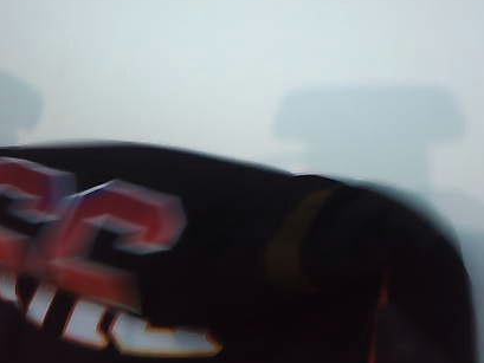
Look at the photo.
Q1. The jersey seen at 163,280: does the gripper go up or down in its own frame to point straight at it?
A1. down

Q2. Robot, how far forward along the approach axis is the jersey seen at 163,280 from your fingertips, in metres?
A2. 0.114m

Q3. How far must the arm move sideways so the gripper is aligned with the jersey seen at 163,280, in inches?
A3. 1.4in left

